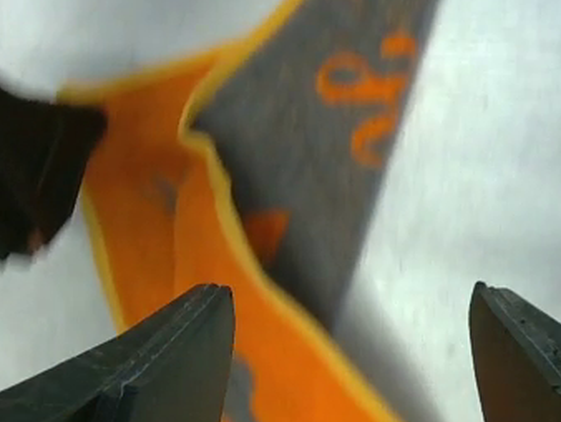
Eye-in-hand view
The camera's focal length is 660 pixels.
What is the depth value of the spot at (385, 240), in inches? Somewhere near 11.1 in.
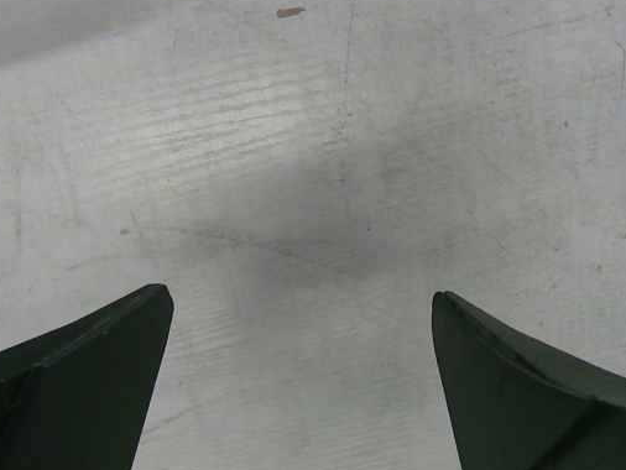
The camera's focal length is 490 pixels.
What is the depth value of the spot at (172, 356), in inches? Somewhere near 9.3 in.
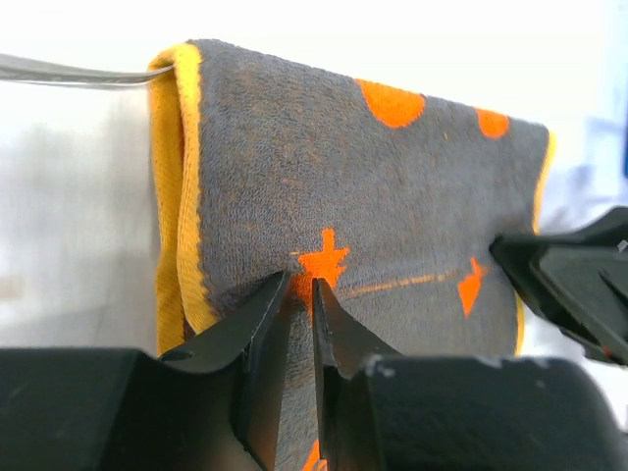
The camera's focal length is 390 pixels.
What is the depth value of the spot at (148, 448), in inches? Somewhere near 1.5 in.
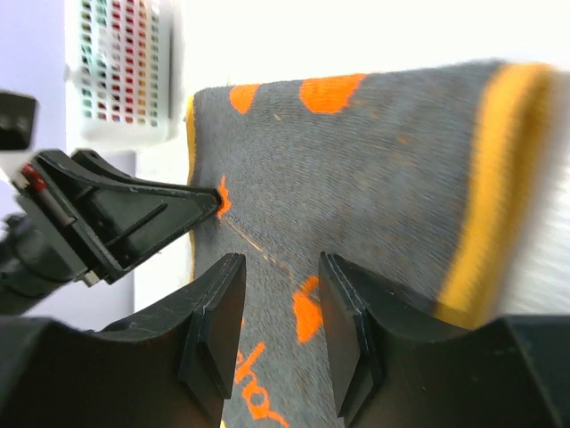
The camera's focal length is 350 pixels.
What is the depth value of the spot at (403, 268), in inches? Somewhere near 4.6 in.
